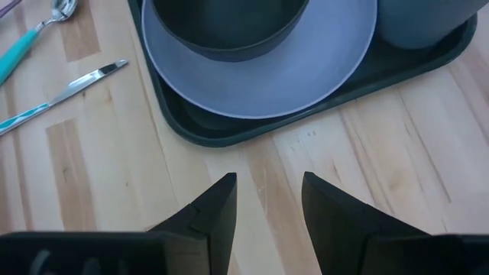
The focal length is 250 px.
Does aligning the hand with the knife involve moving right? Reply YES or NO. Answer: NO.
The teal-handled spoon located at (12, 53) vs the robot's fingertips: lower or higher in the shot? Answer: Higher.
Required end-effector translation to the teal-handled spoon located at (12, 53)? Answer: 30.6 centimetres to the left, 4.8 centimetres up, 23.2 centimetres forward.
